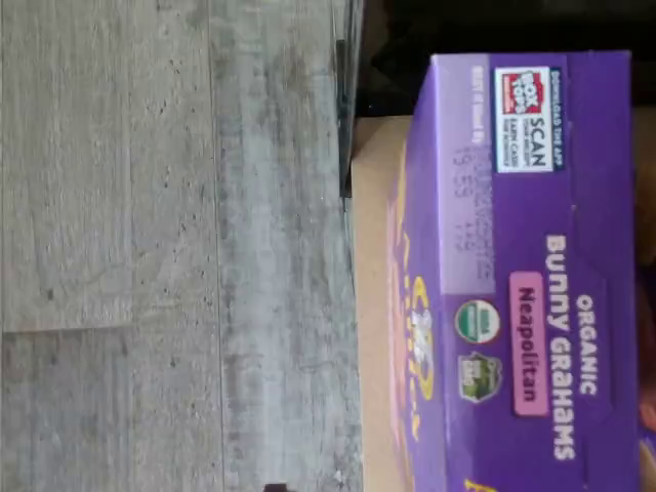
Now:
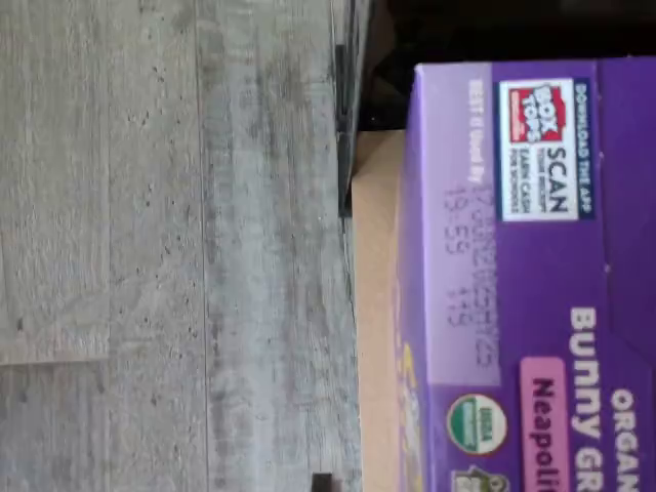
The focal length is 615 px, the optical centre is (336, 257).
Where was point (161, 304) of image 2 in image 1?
[179, 276]
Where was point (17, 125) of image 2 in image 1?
[46, 113]
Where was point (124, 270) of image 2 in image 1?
[145, 244]
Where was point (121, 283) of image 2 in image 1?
[142, 256]
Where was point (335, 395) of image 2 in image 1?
[337, 358]
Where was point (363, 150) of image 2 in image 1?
[361, 135]
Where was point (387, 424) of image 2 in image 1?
[384, 377]
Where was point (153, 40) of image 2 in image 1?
[169, 36]
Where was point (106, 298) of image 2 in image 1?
[128, 271]
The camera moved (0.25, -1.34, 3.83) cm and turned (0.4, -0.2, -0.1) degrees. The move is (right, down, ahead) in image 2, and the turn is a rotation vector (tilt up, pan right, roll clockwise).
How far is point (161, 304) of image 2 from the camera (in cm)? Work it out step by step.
In image 1: (179, 276)
Lens distortion: small
Corrected for the turn = (179, 276) rotated by (-0.4, 0.2, 0.1) degrees = (181, 280)
Shift in y = 280 - 304 = -24 px
Pixels from centre = 280 - 257 = 23 px
Depth = (focal length * move down - pixels from centre * move ahead) / shift = (615 * (-1.34) - 23 * 3.83) / (-24) = (-824.1 - 88.09) / (-24) = -912.19 / (-24) = 38.0 cm
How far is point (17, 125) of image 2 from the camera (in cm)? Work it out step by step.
In image 1: (46, 113)
Lens distortion: small
Corrected for the turn = (46, 113) rotated by (-0.4, 0.2, 0.1) degrees = (49, 117)
Shift in x = 49 - 17 = 32 px
Pixels from centre = 49 - 336 = -287 px
Depth = (focal length * move right - pixels from centre * move ahead) / shift = (615 * 0.25 - (-287) * 3.83) / 32 = (153.75 - (-1099.21)) / 32 = 1252.96 / 32 = 39.2 cm
